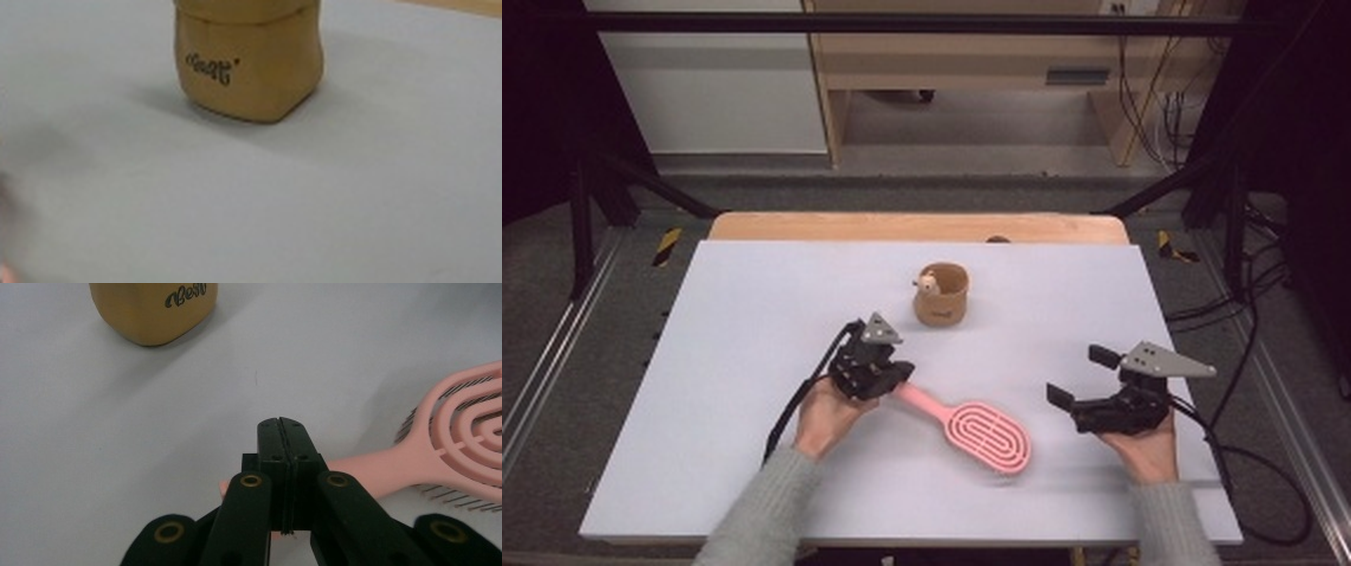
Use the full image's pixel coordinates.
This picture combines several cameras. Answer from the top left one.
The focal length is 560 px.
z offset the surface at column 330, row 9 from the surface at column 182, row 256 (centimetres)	20.0
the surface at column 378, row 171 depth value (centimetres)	26.2
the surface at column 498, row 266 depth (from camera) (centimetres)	20.9
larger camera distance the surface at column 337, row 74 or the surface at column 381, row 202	surface at column 337, row 74
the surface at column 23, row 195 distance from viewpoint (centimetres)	28.0
